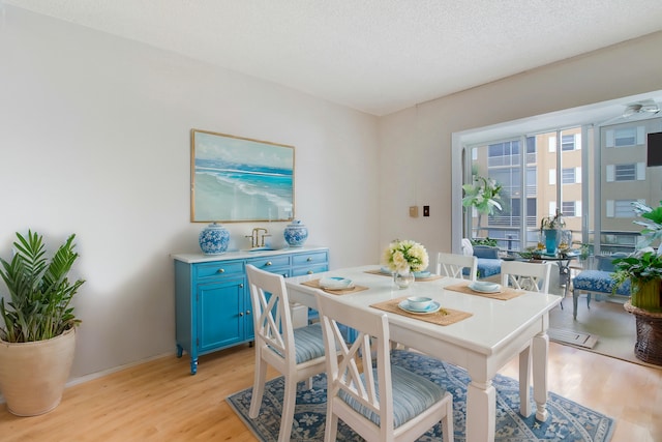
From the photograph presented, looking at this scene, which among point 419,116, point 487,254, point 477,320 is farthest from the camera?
point 487,254

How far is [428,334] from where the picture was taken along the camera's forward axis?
1352mm

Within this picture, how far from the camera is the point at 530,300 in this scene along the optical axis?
1769 mm

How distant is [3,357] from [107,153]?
1.42 metres

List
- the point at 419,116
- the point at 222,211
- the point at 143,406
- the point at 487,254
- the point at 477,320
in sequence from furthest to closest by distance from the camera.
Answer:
1. the point at 487,254
2. the point at 419,116
3. the point at 222,211
4. the point at 143,406
5. the point at 477,320

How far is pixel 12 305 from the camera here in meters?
1.97

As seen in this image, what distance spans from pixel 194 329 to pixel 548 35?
3.46 m

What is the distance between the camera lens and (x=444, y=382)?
235 cm

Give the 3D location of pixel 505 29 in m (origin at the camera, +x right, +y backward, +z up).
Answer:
(1.26, -2.38, 1.39)

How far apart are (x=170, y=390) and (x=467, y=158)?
17.1 ft

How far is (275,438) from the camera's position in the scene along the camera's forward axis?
1.75 m

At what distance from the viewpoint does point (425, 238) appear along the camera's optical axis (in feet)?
13.1

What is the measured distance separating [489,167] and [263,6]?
4507mm

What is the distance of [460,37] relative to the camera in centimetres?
248

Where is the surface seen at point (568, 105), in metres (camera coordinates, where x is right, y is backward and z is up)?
(2.06, -2.85, 1.01)

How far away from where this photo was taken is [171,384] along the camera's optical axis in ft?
7.61

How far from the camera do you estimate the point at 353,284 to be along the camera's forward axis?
216 cm

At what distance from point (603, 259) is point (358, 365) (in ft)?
11.2

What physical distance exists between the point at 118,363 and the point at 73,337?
55 cm

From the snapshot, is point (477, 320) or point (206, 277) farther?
point (206, 277)

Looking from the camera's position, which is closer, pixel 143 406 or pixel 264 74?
pixel 143 406

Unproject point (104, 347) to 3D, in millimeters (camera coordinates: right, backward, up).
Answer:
(-1695, -2461, -947)

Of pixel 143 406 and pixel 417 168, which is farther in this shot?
pixel 417 168
